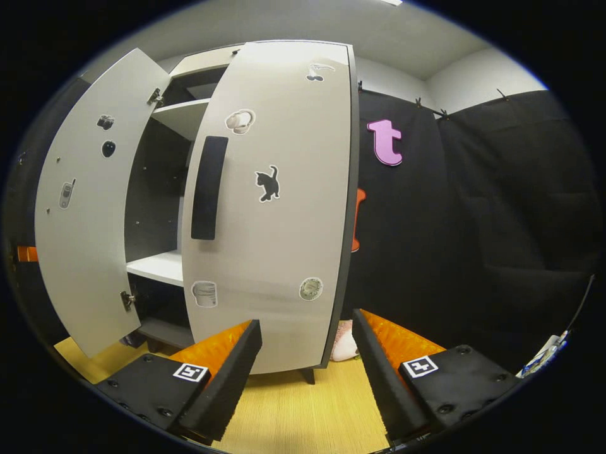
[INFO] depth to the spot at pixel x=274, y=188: 31.1 cm
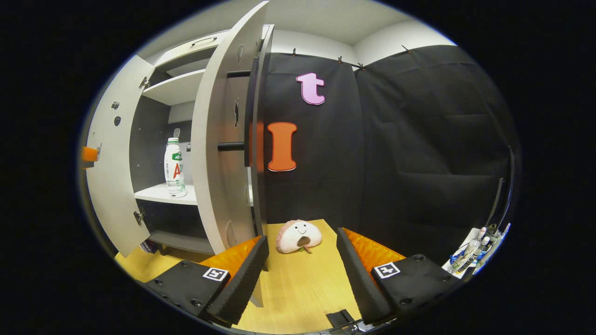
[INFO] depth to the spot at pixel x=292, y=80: 83.0 cm
